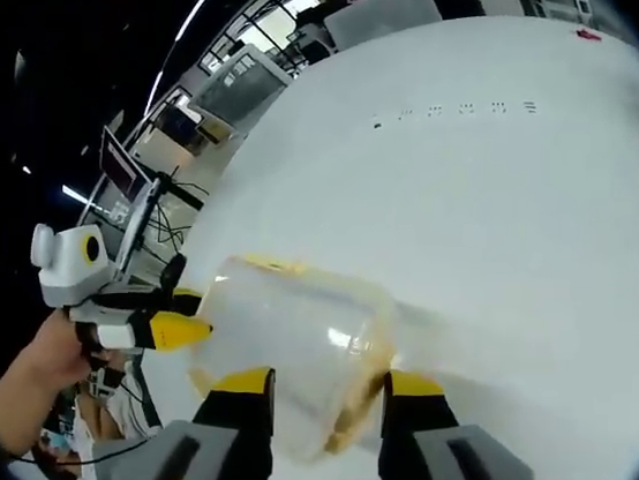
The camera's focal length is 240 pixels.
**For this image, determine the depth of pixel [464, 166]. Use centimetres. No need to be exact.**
20cm.

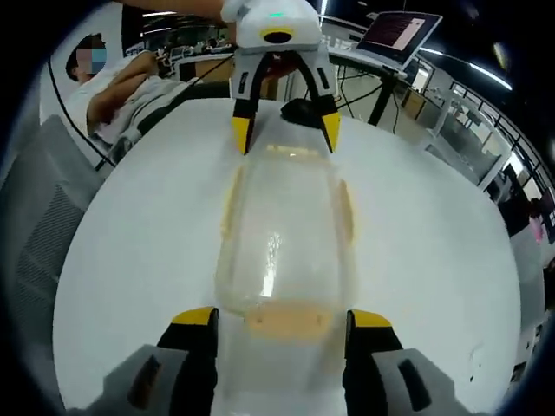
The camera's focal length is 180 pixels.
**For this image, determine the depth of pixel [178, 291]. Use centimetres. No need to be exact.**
12cm.

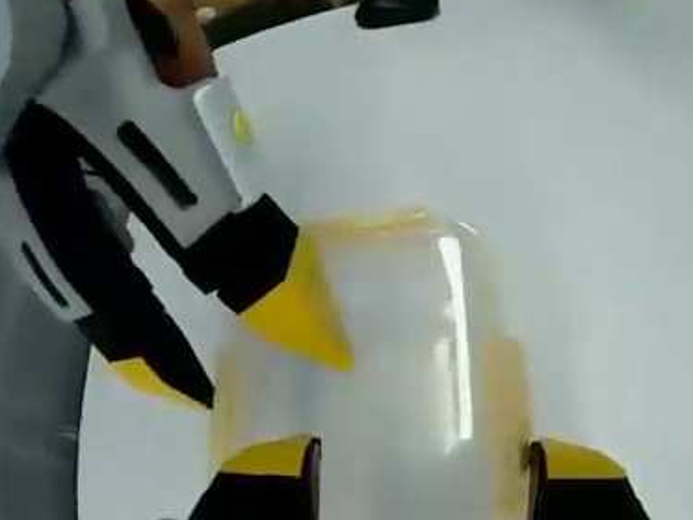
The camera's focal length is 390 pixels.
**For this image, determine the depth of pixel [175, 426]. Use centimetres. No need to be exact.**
23cm.

